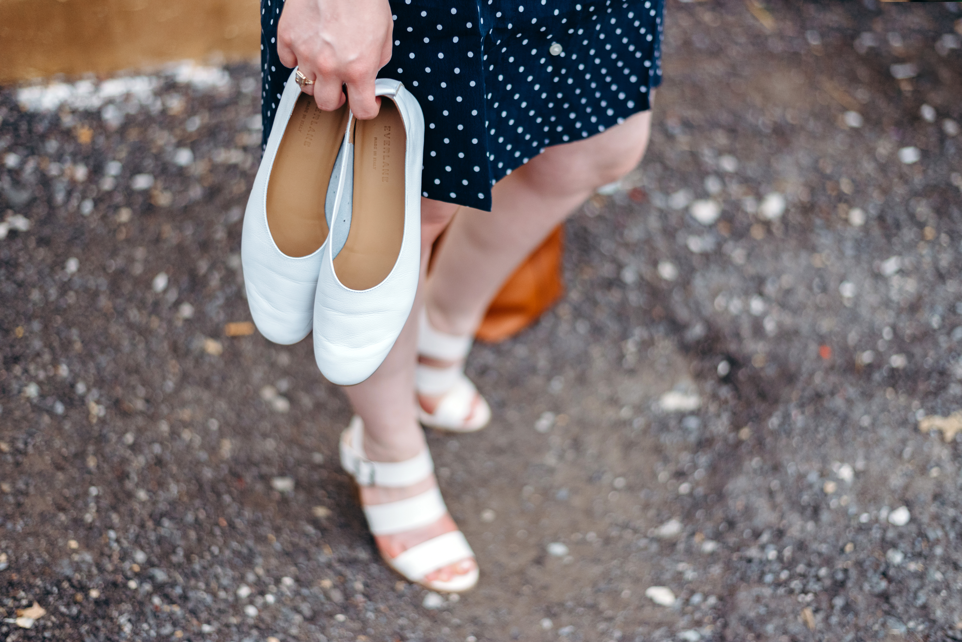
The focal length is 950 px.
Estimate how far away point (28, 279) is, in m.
1.153
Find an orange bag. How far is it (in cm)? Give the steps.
Location: (526, 291)
Edges: (489, 341), (564, 226)
Apparent span = sqrt((564 - 489)**2 + (341 - 226)**2) = 137 px
Actual span ~ 17.6 cm
Depth = focal length * actual span / apparent span = 950 * 17.6 / 137 = 122.0 cm
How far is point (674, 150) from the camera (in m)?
1.425
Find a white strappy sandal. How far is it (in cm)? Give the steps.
Location: (408, 513)
Edges: (348, 427), (460, 590)
Apparent span = sqrt((460 - 348)**2 + (590 - 427)**2) = 198 px
Actual span ~ 20.3 cm
Depth = focal length * actual span / apparent span = 950 * 20.3 / 198 = 97.4 cm
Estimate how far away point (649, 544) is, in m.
1.042
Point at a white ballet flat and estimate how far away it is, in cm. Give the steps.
Location: (371, 239)
Edges: (345, 383), (397, 81)
Apparent span = sqrt((397 - 345)**2 + (383 - 81)**2) = 306 px
Actual span ~ 23.2 cm
Depth = focal length * actual span / apparent span = 950 * 23.2 / 306 = 72.0 cm
